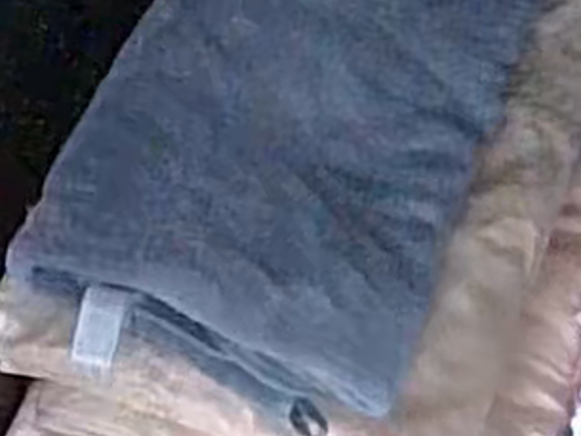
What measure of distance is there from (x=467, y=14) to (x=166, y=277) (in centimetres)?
23.4

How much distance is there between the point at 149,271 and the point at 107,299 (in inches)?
1.14

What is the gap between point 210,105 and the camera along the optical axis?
710 mm

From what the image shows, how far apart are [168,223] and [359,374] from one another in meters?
0.13

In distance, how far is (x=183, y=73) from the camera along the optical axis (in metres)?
0.72

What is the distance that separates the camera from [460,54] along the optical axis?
2.435ft

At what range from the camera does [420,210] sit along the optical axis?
2.346ft

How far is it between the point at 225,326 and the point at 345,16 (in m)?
0.18

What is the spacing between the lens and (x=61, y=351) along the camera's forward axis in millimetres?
724

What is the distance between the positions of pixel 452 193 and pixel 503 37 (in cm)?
10.2

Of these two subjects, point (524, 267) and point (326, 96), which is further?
point (524, 267)

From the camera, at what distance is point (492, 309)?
2.478ft

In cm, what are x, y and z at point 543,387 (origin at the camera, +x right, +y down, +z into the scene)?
(17.2, 11.4, 86.9)

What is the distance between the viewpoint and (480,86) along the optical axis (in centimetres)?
74.4

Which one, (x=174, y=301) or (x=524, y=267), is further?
(x=524, y=267)

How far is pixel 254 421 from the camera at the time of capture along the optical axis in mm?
704

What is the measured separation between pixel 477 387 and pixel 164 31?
0.892 ft

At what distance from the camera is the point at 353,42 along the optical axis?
712 mm

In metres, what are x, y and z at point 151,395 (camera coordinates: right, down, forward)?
(-0.074, 0.095, 0.707)

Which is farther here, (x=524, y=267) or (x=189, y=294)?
(x=524, y=267)

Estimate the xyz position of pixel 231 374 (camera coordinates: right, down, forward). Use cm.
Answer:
(-3.1, 8.3, 69.6)
